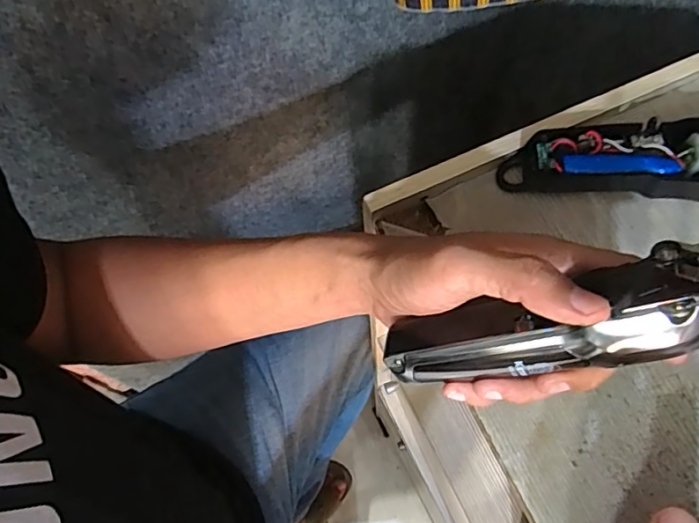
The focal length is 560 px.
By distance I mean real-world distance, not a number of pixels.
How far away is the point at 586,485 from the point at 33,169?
1.744 ft

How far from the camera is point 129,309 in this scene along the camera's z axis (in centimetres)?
37.8

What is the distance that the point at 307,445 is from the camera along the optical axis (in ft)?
2.108

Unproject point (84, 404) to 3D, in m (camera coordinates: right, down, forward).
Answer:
(-0.158, 0.087, 0.334)

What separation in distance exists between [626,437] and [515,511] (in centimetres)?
28.0

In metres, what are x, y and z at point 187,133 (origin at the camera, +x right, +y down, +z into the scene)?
(-0.164, -0.128, 0.593)

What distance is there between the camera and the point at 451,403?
1.877 ft

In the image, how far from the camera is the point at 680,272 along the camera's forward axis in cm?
22.8

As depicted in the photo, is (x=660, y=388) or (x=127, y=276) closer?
(x=660, y=388)

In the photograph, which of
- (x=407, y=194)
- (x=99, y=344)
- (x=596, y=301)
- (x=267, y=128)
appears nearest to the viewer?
(x=596, y=301)

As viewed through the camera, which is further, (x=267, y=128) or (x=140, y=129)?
(x=267, y=128)

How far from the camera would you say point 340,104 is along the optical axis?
2.162 feet

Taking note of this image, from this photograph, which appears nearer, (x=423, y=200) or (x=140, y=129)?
(x=423, y=200)

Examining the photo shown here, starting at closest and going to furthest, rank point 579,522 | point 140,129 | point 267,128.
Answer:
point 579,522 < point 140,129 < point 267,128

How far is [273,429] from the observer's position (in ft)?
1.988

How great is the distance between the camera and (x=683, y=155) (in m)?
0.335

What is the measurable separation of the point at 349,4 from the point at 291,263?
1.065 feet

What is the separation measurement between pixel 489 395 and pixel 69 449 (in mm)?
216

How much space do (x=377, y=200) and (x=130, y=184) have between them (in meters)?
0.359

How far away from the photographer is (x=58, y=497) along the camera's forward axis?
256 mm

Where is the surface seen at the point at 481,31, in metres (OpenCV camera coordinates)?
(0.156, -0.265, 0.668)

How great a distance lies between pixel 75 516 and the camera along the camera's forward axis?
0.264 m

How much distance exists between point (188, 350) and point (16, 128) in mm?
256
